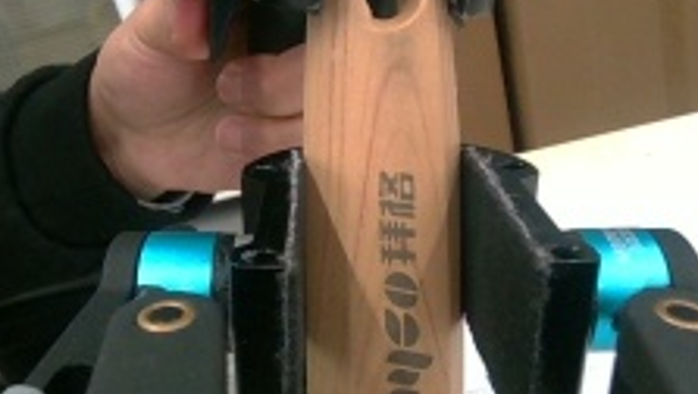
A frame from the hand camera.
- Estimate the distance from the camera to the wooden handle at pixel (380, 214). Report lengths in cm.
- 9.3 cm
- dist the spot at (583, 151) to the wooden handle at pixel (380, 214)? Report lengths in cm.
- 48.4 cm
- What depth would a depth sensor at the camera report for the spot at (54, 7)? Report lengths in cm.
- 252.0 cm
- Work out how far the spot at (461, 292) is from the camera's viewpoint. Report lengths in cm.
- 9.8 cm
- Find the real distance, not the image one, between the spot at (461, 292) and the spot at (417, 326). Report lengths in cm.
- 0.9 cm
